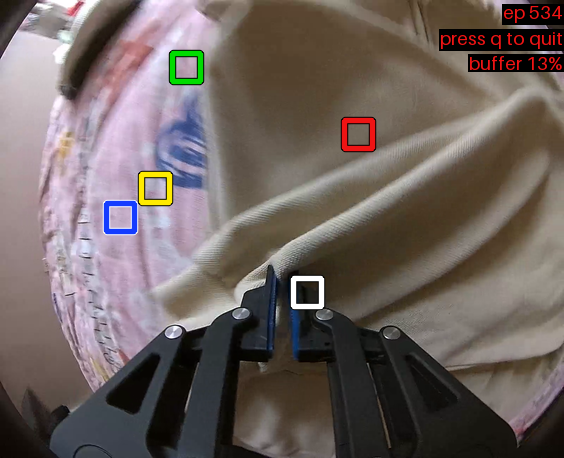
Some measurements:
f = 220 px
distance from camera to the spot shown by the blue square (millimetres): 233
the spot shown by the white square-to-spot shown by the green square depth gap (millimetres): 96
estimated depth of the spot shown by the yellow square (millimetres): 210
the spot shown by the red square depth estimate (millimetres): 126
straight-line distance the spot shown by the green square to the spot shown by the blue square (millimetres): 209
